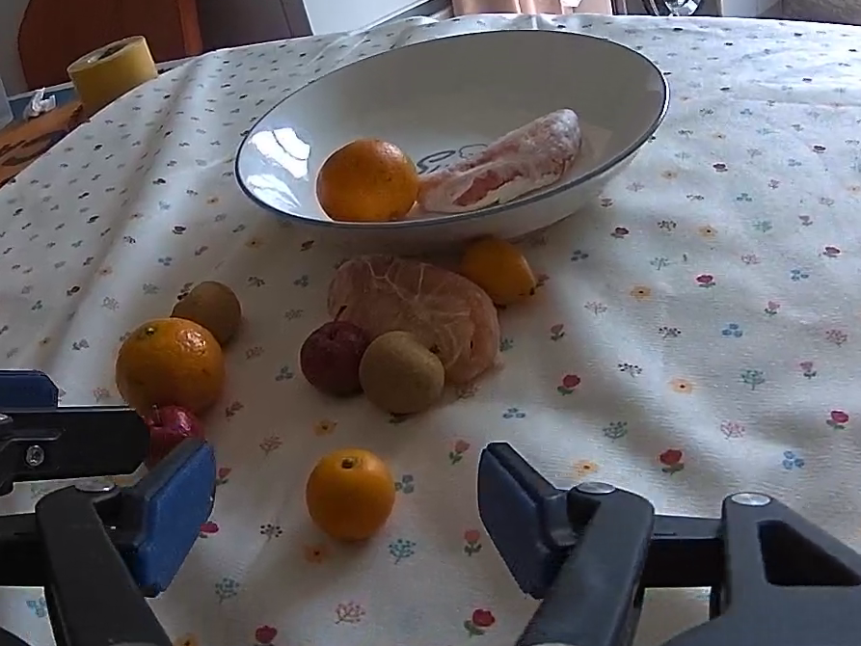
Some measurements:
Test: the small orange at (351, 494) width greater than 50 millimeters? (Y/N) N
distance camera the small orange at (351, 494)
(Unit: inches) 7.5
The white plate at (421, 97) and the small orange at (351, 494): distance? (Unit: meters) 0.270
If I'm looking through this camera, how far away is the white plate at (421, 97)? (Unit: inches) 15.8
